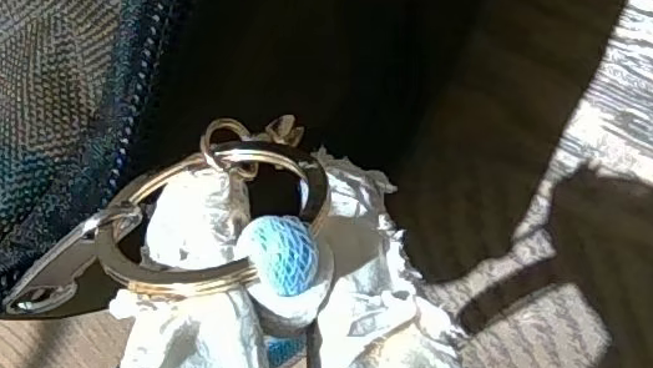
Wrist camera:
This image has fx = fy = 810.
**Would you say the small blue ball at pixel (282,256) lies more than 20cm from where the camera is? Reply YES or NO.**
NO.

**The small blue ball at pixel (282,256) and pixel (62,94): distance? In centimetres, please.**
Approximately 4.6cm.

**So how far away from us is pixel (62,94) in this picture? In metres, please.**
Approximately 0.114m.

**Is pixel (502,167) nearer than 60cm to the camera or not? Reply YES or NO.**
YES.

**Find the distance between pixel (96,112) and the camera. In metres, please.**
Approximately 0.113m.

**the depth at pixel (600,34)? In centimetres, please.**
Approximately 24.0cm.

